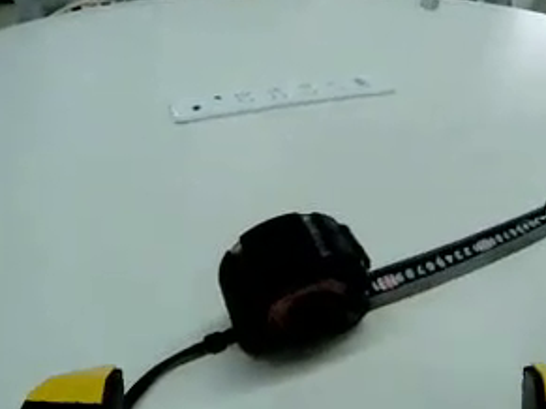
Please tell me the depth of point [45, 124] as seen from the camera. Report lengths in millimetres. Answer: It's 434 millimetres away.
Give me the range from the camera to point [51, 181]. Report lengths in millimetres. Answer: It's about 360 millimetres away.
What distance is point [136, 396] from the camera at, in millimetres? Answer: 217 millimetres or so.
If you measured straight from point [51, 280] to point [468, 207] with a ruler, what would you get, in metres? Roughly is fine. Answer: It comes to 0.38 metres.
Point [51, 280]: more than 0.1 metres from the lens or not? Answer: yes
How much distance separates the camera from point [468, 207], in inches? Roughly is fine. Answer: Looks like 14 inches.
